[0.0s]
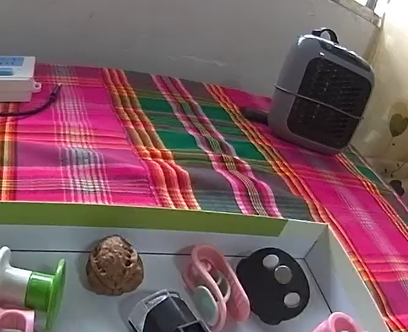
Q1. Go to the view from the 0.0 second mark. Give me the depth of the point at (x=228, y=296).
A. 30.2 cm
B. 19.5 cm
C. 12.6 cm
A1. B

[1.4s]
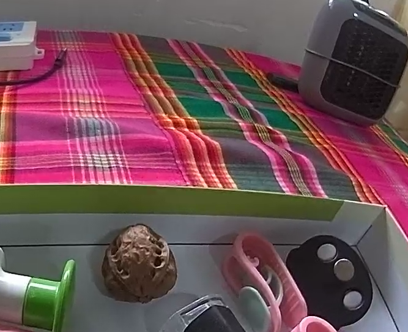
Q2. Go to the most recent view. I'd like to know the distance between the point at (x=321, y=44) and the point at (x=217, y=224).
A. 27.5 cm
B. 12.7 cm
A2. A

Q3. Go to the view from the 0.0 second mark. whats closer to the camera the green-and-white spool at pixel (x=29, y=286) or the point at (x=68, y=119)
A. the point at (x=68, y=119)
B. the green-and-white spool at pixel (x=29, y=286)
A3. B

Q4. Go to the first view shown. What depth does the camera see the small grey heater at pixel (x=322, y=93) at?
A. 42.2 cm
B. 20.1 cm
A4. A

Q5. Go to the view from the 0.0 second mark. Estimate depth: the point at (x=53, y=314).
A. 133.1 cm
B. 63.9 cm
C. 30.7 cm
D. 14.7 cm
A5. D

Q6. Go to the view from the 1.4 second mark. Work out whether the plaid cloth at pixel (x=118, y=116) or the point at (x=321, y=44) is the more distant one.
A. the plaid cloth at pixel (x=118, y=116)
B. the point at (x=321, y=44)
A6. B

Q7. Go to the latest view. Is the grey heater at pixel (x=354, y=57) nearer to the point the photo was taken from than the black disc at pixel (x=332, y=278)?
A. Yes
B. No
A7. B

